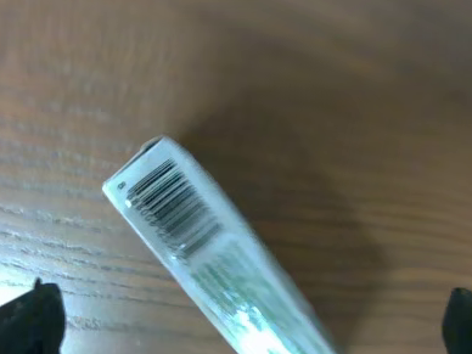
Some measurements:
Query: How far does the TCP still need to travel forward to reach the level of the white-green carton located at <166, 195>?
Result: The white-green carton located at <166, 195>: 28mm.
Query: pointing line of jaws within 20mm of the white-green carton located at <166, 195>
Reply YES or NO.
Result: NO.
